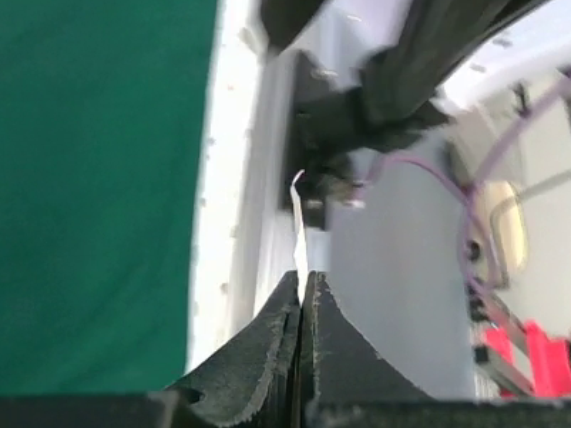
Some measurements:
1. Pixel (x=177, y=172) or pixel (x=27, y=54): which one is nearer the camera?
pixel (x=27, y=54)
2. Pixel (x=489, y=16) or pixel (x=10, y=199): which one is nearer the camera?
pixel (x=489, y=16)
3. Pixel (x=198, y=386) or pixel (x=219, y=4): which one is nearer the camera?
pixel (x=198, y=386)
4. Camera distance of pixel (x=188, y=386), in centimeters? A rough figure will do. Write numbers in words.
eight centimetres
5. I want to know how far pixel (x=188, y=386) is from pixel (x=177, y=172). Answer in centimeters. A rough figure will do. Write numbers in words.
thirty-two centimetres
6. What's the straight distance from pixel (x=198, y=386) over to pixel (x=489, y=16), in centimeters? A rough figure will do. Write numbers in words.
ten centimetres
